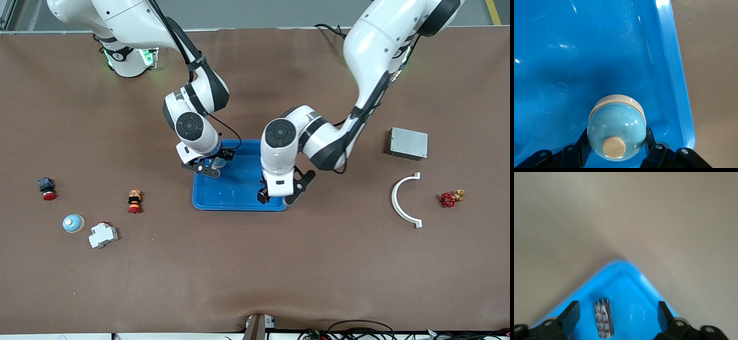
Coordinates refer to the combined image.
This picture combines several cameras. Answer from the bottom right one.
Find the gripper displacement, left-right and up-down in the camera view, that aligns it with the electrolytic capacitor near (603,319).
Left 2.9 centimetres and down 4.8 centimetres

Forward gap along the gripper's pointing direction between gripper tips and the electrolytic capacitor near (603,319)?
6.0 centimetres

